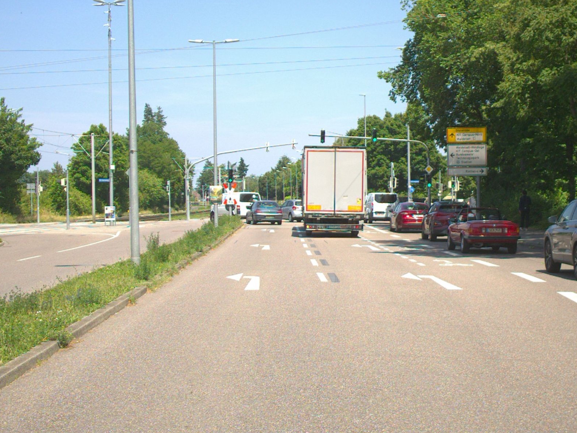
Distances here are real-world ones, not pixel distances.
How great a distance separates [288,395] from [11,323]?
562 centimetres

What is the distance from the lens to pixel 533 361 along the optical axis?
11.7 meters

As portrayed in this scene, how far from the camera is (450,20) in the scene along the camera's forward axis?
59.9 metres

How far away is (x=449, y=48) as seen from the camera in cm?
6331

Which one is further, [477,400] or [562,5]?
[562,5]

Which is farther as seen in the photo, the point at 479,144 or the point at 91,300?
the point at 479,144

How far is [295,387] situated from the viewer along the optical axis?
400 inches

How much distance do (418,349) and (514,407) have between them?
11.5 ft

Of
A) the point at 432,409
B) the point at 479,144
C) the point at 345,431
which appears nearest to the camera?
the point at 345,431

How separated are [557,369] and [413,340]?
2432 mm

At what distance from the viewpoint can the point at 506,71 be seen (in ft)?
202

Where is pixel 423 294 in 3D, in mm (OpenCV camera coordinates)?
(2150, 1241, 19853)

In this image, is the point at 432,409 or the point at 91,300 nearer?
the point at 432,409

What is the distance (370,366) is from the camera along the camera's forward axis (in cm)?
1131

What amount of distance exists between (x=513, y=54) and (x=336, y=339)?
1542 inches

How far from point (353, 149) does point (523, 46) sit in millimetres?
8231

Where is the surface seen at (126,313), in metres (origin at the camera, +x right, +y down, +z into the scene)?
(-2.15, 1.27, 16.64)

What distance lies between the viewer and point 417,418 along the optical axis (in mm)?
8653

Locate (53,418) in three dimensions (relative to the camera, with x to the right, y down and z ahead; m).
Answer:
(-1.63, 1.39, 8.68)

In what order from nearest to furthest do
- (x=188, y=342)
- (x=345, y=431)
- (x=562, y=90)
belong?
(x=345, y=431) < (x=188, y=342) < (x=562, y=90)

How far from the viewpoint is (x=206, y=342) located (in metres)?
13.3

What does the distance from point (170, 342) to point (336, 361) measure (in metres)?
2.41

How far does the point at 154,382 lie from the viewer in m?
10.4
